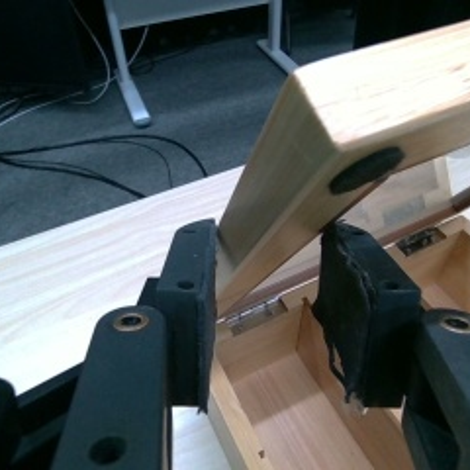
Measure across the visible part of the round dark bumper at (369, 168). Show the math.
True size ≈ 1.2 cm
Opposite edges: (329, 188), (402, 152)
Size in pixels = √((402 − 329)² + (188 − 152)²) = 81 px
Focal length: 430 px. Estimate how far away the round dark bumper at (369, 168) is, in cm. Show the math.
Distance from the camera = focal length × true size / size in pixels = 430 × 1.2 / 81 = 6.4 cm
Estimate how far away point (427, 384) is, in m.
0.070
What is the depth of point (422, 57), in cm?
6.5
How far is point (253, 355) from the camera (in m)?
0.293
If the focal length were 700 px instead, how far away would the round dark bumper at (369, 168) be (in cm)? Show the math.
Distance from the camera = focal length × true size / size in pixels = 700 × 1.2 / 81 = 10.4 cm
